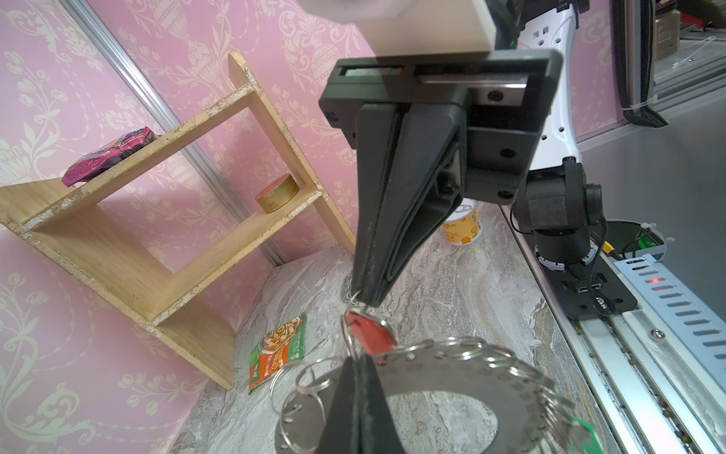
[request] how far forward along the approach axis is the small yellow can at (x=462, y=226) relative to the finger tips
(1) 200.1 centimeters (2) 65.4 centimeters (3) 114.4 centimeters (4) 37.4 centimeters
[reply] 4
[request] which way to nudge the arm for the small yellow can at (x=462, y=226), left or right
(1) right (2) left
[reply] 1
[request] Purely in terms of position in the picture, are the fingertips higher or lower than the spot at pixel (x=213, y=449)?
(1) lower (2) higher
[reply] 2
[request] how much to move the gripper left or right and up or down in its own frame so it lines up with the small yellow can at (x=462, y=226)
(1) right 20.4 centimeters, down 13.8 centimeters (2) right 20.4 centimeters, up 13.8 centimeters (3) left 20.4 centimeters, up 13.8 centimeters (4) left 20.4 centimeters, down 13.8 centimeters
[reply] 1
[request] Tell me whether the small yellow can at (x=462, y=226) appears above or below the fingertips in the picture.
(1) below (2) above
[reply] 2
